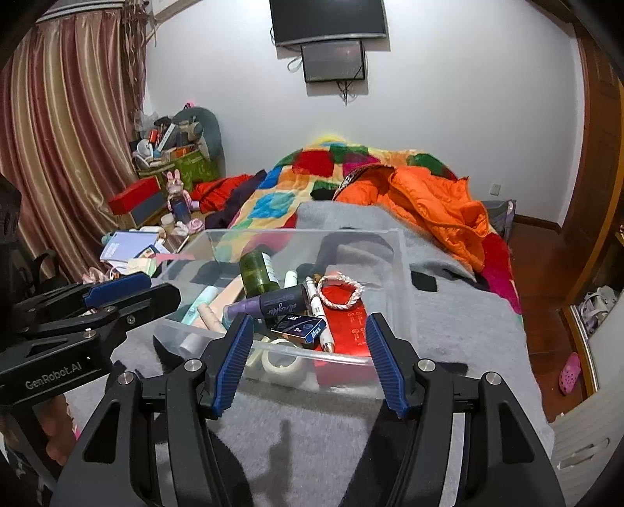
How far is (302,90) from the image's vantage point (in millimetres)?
1371

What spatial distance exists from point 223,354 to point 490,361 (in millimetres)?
241

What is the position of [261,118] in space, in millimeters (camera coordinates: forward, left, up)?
(1559, 341, 1050)

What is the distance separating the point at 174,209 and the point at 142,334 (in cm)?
100.5

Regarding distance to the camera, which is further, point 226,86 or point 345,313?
point 226,86

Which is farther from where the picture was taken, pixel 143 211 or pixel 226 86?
pixel 226 86

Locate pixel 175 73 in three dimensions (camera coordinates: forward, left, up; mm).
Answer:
(1354, 1123, 1583)

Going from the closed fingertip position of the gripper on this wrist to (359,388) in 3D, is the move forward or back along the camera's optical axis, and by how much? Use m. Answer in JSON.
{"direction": "forward", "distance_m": 0.033}

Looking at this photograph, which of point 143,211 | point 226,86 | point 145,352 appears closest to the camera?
point 145,352

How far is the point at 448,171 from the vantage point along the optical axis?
2.380ft

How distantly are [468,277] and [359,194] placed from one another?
29.4cm

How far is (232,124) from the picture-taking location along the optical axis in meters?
1.622

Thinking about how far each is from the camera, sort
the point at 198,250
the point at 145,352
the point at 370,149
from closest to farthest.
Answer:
1. the point at 145,352
2. the point at 198,250
3. the point at 370,149

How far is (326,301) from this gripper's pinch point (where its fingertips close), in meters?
0.125

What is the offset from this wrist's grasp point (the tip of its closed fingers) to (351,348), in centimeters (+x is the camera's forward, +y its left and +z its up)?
(6.1, -3.6, -3.9)

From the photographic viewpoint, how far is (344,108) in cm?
139.7

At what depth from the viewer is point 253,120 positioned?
1582mm

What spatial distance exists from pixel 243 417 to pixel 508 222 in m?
1.756

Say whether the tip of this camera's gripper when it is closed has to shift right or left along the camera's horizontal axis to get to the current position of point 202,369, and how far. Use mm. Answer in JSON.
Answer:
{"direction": "left", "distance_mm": 37}

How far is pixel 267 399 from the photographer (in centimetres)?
18.6

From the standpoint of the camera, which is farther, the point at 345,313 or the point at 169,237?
the point at 169,237

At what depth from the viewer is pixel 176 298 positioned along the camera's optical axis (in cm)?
13.7

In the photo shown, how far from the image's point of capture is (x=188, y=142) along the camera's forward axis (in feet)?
5.131

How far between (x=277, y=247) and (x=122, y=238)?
0.905 m

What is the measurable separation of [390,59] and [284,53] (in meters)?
0.712

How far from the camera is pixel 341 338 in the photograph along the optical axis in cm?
20.4

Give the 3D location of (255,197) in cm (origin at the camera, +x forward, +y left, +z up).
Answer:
(77.7, 17.4, 20.7)
